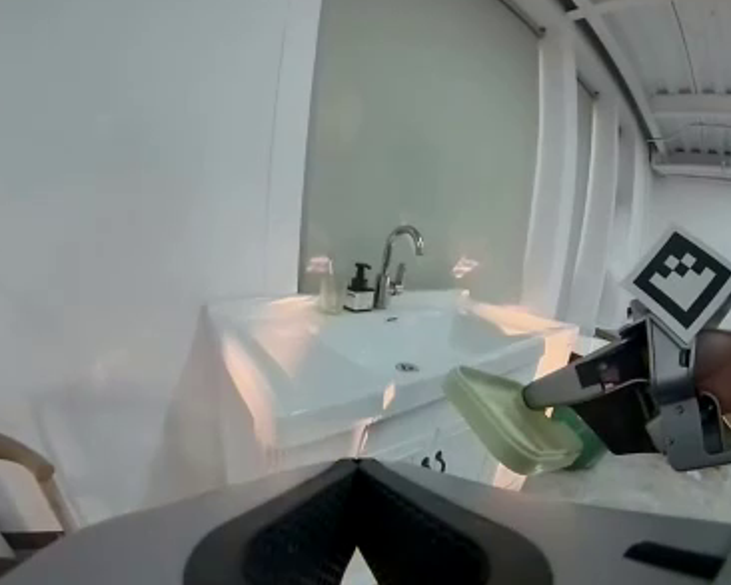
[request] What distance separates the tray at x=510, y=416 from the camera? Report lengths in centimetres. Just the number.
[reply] 22.3
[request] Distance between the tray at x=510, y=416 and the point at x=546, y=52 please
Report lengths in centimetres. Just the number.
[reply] 251.9
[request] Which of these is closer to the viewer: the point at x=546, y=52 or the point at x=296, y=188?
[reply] point at x=296, y=188
